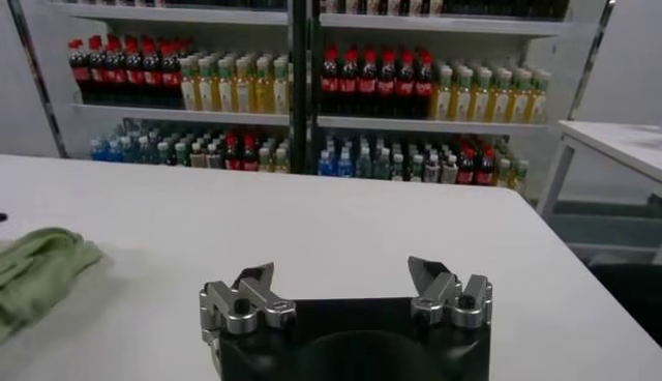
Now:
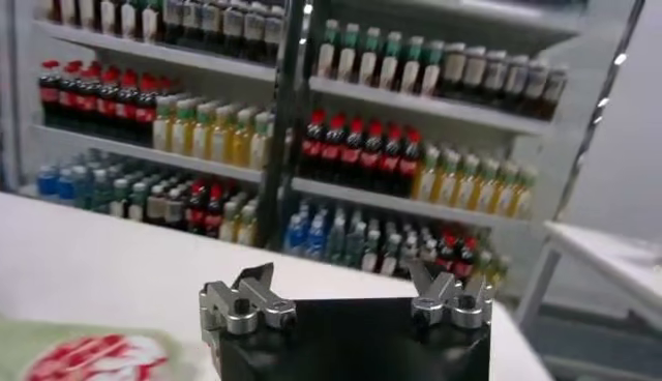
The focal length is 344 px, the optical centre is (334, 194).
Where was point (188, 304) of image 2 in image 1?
[276, 218]
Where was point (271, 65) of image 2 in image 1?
[281, 9]
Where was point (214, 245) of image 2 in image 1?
[277, 177]
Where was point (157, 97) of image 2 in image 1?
[179, 59]
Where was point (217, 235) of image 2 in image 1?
hidden
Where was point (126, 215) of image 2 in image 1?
hidden
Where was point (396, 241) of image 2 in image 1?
[420, 161]
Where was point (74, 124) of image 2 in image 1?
[110, 98]
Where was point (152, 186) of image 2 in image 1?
[191, 145]
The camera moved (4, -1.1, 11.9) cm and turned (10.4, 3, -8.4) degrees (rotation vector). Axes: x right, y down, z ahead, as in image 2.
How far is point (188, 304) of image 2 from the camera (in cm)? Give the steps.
Same point in image 1: (276, 218)
Lens distortion: small
Corrected for the turn = (276, 218) rotated by (-10.4, -3, 8.4) degrees = (248, 272)
Shift in x = 248 - 188 = 60 px
Pixels from centre = 248 - 334 = -86 px
Depth = (focal length · move right - pixels from centre · move ahead) / shift = (344 · 4 - (-86) · 11.9) / 60 = (1376 - (-1023.4)) / 60 = 2399.4 / 60 = 40.0 cm
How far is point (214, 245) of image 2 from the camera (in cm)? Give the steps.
Same point in image 1: (277, 177)
Lens distortion: small
Corrected for the turn = (277, 177) rotated by (-10.4, -3, 8.4) degrees = (257, 230)
Shift in x = 257 - 214 = 43 px
Pixels from centre = 257 - 334 = -77 px
Depth = (focal length · move right - pixels from centre · move ahead) / shift = (344 · 4 - (-77) · 11.9) / 43 = (1376 - (-916.3)) / 43 = 2292.3 / 43 = 53.3 cm
